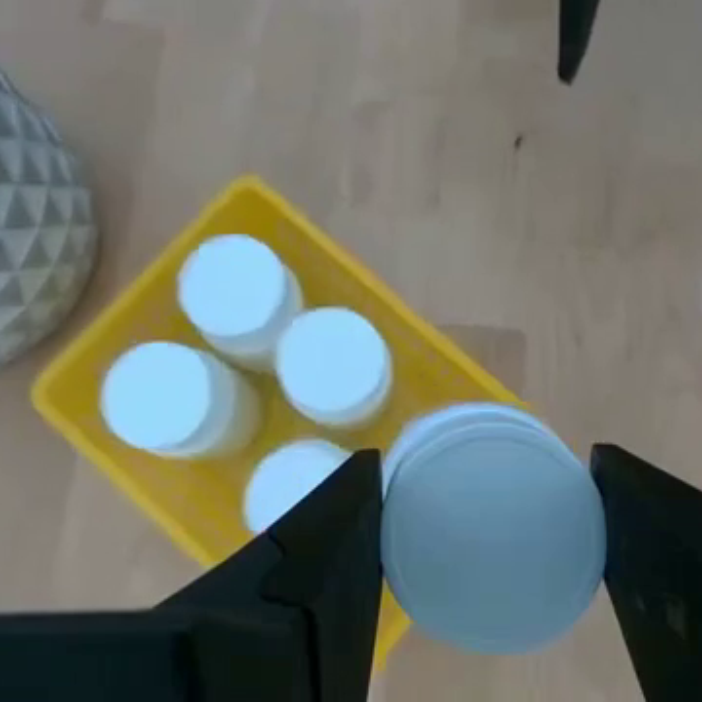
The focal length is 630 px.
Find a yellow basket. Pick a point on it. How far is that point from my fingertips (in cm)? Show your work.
Where the fingertips would meet: pixel (481, 468), depth ~ 11.0 cm
Yellow basket: pixel (190, 490), depth ~ 23.8 cm
Ahead = object depth - fingertip depth = 23.8 - 11.0 = 12.8 cm
Right of the fingertips ~ -9.8 cm
Down from the fingertips ~ 3.1 cm
Straight-line distance = sqrt(ahead**2 + right**2 + down**2) = sqrt(12.8**2 + (-9.8)**2 + 3.1**2) = 16.4 cm
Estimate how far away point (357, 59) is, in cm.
31.9
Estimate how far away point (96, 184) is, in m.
0.291
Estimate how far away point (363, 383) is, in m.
0.206
